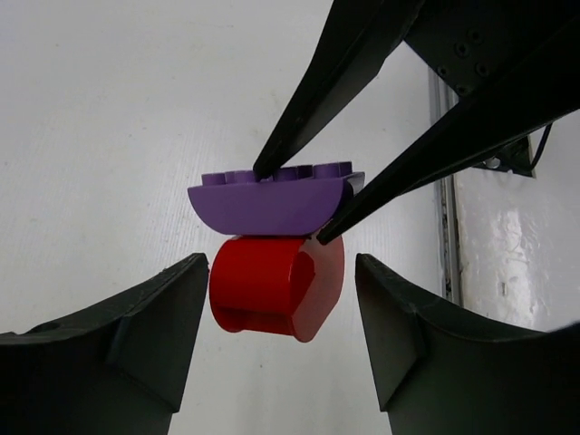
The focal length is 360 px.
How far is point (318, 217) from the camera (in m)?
0.12
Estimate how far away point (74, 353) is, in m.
0.06
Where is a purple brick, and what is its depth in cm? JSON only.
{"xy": [293, 203], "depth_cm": 12.1}
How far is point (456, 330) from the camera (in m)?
0.07
